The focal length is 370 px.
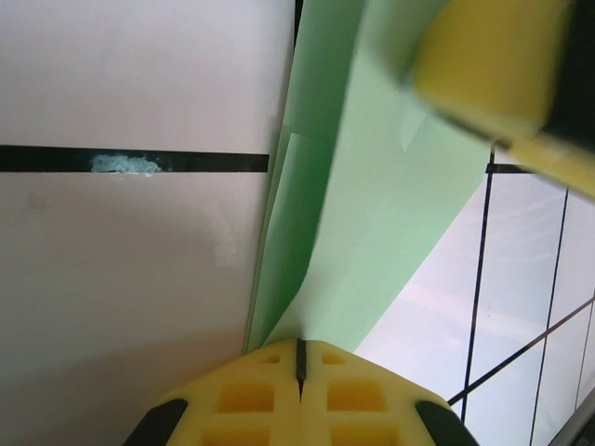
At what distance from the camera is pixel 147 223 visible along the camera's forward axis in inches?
2.69

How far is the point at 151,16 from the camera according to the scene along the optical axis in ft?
0.208

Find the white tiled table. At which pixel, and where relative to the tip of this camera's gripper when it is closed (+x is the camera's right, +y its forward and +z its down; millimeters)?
(121, 279), offset (-33, -27, -24)

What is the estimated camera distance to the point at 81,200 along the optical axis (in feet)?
0.201

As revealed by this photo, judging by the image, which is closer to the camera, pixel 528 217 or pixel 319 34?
pixel 319 34

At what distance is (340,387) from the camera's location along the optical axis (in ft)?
0.233

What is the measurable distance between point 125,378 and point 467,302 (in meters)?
0.134

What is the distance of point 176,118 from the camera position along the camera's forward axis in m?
0.069

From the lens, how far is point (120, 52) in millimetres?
61

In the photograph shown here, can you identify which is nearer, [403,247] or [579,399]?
[403,247]

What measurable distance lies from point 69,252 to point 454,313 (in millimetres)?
137

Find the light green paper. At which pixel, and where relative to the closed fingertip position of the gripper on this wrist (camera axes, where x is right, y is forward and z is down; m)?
(372, 232), offset (0.021, 0.013, -0.032)

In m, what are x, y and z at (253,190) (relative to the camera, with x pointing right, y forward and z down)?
(-0.009, 0.082, -0.008)

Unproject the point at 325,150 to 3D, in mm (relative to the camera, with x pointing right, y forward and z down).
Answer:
(7, 89, -18)

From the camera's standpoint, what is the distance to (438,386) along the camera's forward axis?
0.149 metres

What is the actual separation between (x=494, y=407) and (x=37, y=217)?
0.715 feet

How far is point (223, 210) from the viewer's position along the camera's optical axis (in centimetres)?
7.8

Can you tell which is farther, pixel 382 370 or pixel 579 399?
pixel 579 399

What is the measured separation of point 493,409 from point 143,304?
195 mm
